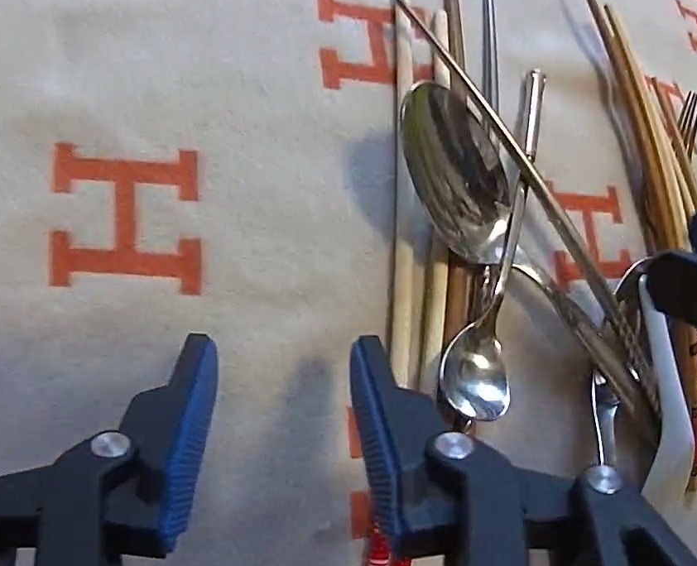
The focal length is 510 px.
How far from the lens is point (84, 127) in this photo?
138mm

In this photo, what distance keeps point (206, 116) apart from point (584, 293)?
0.16 m

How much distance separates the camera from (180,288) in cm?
14.2

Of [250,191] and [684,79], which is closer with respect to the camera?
[250,191]

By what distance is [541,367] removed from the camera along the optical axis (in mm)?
178

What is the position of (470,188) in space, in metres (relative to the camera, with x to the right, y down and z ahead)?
(0.036, -0.027, 0.146)

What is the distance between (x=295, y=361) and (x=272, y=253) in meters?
0.03

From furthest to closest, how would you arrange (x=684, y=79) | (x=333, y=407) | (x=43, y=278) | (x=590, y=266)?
(x=684, y=79), (x=590, y=266), (x=333, y=407), (x=43, y=278)

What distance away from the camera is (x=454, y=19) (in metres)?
0.19

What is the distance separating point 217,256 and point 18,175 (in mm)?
68

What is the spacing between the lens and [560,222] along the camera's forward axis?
17.9 centimetres

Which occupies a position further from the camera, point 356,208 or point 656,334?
point 656,334

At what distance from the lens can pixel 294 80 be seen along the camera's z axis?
16.3 cm

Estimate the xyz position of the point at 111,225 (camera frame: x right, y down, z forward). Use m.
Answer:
(-0.070, -0.016, 0.138)

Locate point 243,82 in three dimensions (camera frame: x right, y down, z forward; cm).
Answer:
(-3.4, -6.6, 15.7)

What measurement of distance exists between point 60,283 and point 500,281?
139mm

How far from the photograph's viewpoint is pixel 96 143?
13.9 cm

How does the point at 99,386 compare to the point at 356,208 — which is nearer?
the point at 99,386

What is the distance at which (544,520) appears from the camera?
0.247 feet

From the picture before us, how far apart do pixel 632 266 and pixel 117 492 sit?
0.20 m

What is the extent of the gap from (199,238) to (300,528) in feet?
0.31

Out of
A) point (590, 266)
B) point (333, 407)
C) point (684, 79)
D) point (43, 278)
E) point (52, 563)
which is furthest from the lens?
point (684, 79)

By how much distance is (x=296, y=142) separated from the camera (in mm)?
160
